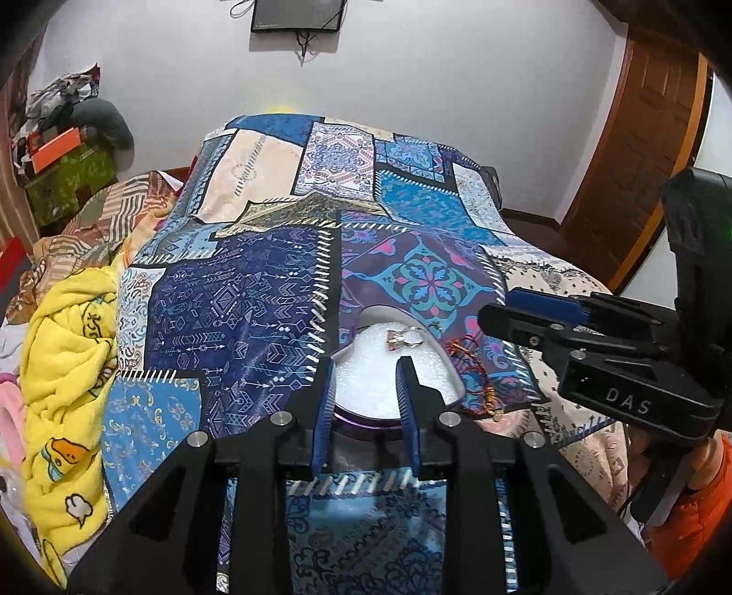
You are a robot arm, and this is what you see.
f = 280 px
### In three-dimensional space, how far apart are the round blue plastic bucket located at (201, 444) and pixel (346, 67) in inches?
I'd need a view that shows the round blue plastic bucket, and this one doesn't.

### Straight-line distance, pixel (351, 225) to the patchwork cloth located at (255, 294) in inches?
Roughly 6.0 inches.

